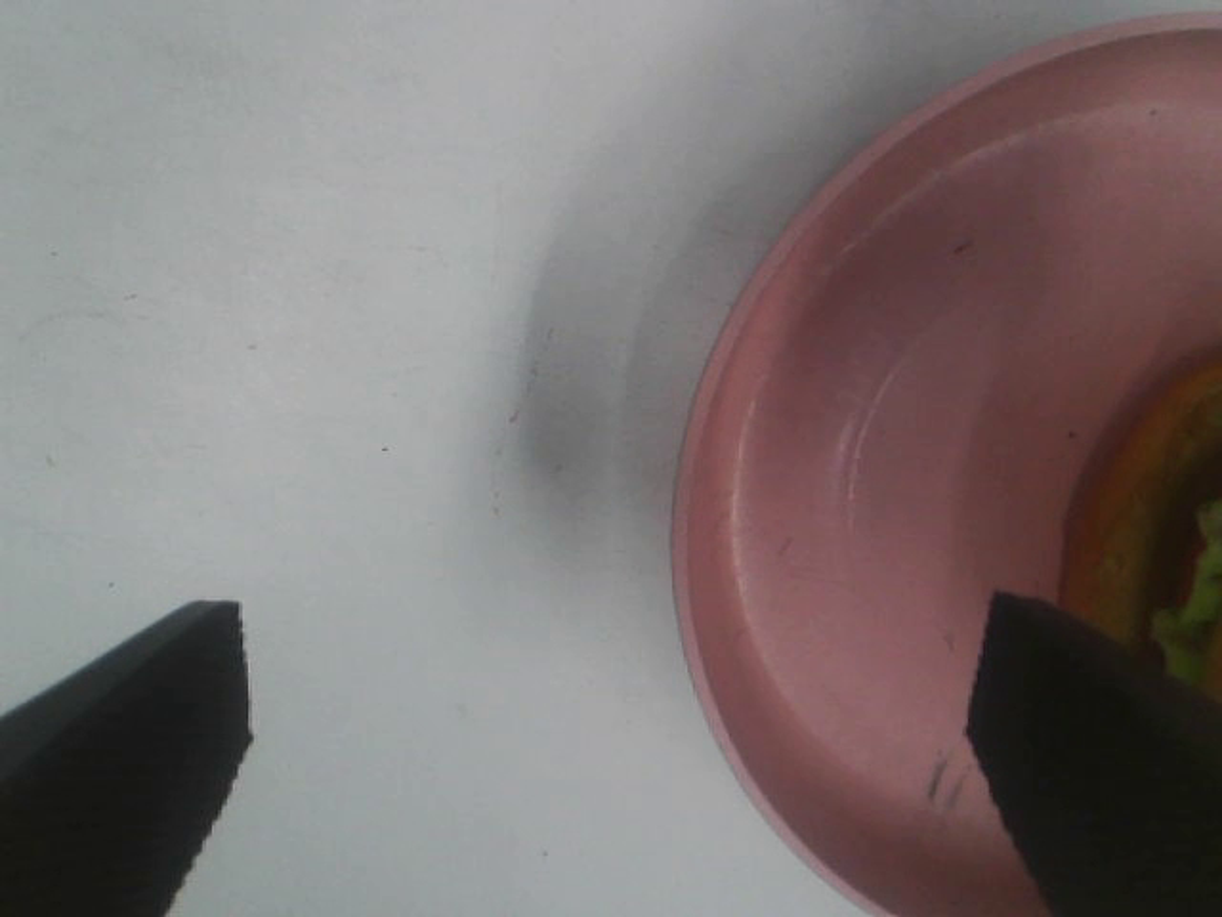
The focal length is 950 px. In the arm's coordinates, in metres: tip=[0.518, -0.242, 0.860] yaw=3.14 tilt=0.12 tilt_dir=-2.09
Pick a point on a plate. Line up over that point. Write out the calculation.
Plate: at (858, 574)
Spot straight below the gripper: (573, 433)
Offset right in the image ≈ 0.067 m
Offset up in the image ≈ -0.032 m
Image right, in the arm's axes = (cos(yaw), sin(yaw)) = (cos(3.14), sin(3.14)) = (-1.000, 0.002)
Image up, in the arm's axes = (-sin(yaw), cos(yaw)) = (-0.002, -1.000)
Move = offset right × image right + offset up × image up = 0.067 × (-1.000, 0.002) + (-0.032) × (-0.002, -1.000) = (-0.067, 0.032) m
Target = tip + move = (0.518, -0.242) + (-0.067, 0.032) = (0.451, -0.210) m
Length of the move = √((-0.067)² + 0.032²) = 0.074 m
Lined up already (within 0.02 m)? 0.074 ≥ 0.02, so no
